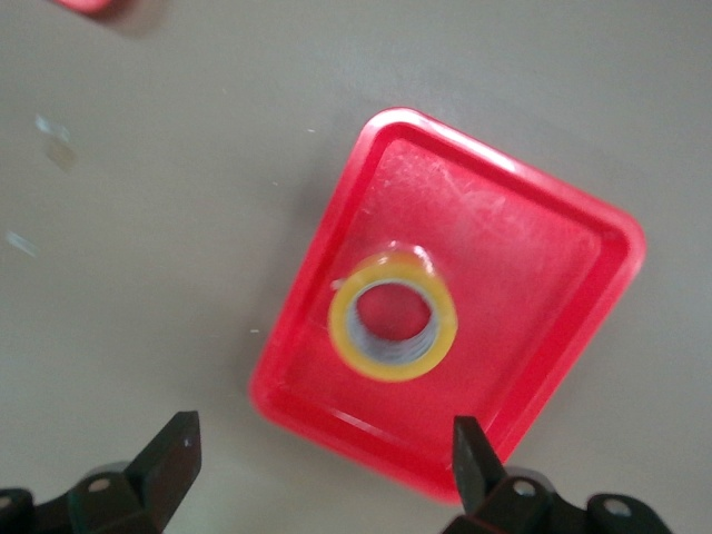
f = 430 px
Measured along the approach axis, the fingertips are short of the tape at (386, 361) by 9.1 inches.
The sideways correction needed to align the end effector with the tape is 1.5 inches to the right.
